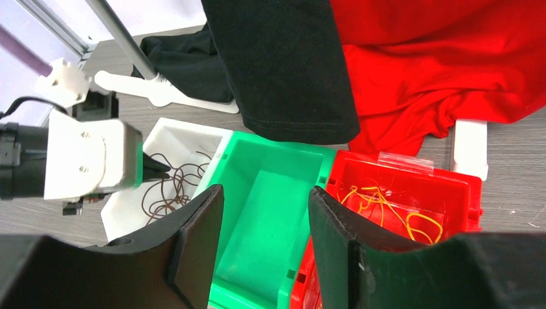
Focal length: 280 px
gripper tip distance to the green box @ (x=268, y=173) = 221 mm
